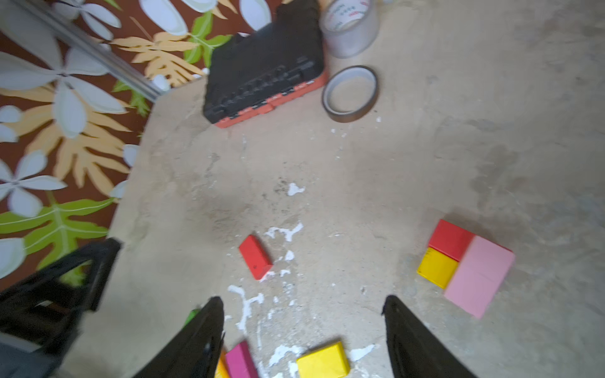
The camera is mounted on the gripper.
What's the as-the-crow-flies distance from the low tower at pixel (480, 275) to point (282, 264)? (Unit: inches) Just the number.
9.1

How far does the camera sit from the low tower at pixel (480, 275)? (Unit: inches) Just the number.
7.2

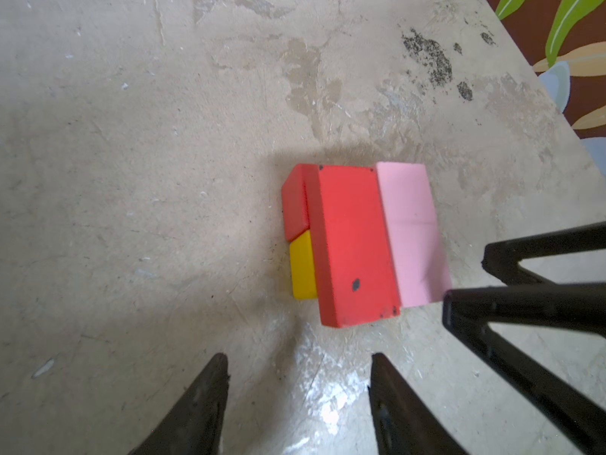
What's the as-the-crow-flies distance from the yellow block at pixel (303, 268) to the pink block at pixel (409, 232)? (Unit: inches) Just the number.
2.0

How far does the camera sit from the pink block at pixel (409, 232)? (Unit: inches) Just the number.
4.4

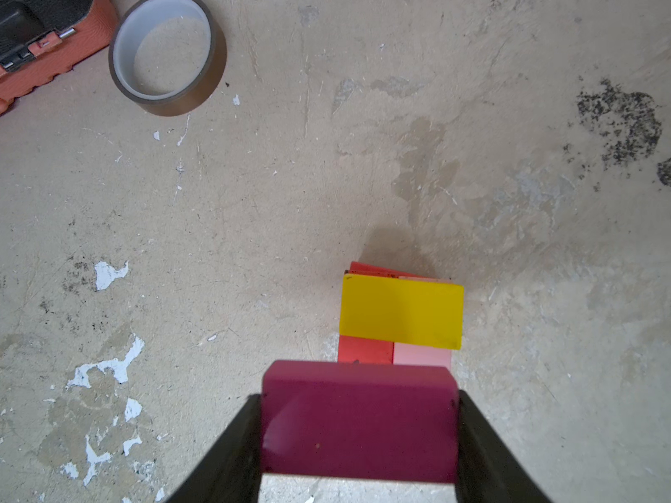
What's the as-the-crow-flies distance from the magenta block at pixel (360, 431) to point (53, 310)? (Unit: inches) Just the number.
11.0

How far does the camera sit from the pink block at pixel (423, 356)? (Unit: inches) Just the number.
5.7

